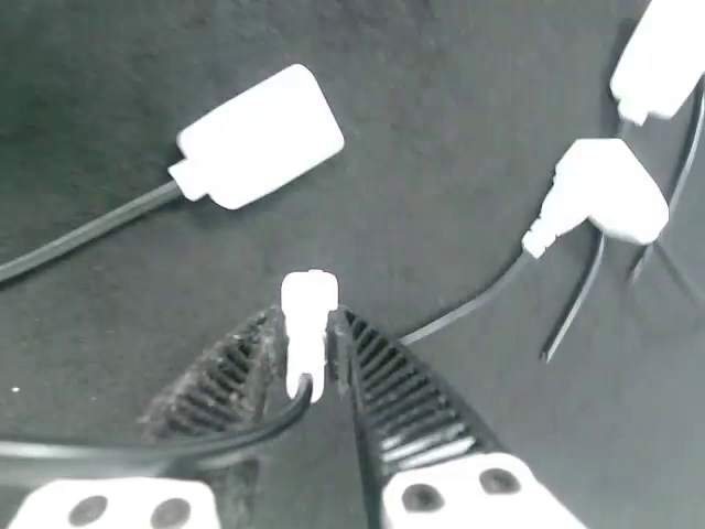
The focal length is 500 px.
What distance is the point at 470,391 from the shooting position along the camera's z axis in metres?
0.242

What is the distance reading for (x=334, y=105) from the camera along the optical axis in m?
0.192

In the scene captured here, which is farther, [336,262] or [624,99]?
[624,99]

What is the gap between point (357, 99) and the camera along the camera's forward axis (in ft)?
0.642

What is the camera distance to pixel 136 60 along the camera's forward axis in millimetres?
164

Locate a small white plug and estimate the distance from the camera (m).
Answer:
(308,325), 0.130 m

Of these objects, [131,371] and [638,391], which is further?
[638,391]

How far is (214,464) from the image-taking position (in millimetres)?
81

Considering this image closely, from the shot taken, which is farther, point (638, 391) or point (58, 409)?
point (638, 391)

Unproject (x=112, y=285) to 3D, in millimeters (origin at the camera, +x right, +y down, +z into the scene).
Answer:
(-80, 10, 172)

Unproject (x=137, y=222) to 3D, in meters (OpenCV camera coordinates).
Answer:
(-0.071, -0.012, 0.172)

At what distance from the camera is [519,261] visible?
24.0cm

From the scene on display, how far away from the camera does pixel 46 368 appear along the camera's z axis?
0.551 ft

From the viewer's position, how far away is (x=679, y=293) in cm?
29.1

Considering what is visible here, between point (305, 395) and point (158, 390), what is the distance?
94 millimetres

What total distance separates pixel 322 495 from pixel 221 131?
0.158 meters

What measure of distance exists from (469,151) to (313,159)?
0.080 metres

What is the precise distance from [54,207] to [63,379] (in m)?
0.058
